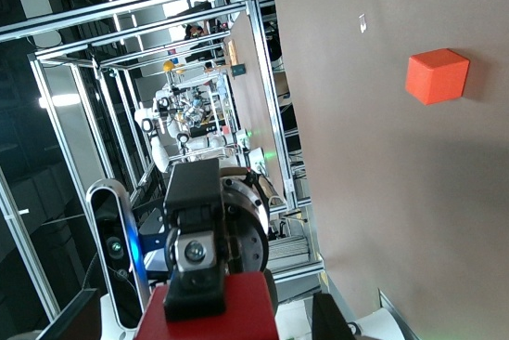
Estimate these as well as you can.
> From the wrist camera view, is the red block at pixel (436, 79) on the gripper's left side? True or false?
false
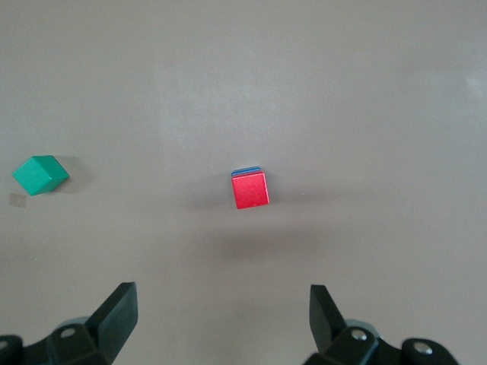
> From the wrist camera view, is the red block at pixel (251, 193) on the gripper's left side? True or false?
false
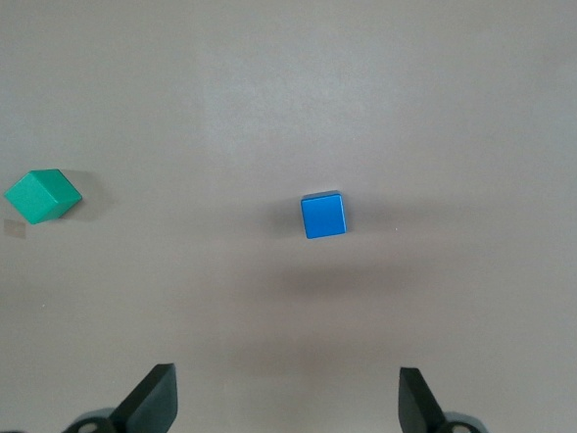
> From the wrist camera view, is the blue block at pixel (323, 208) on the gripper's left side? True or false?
false
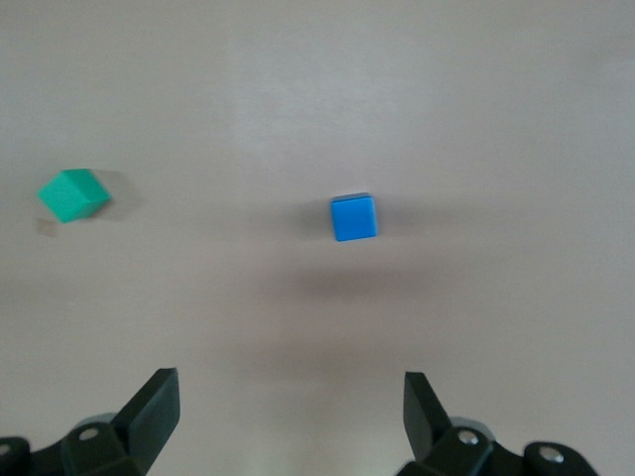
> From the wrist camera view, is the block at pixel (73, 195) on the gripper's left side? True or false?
true
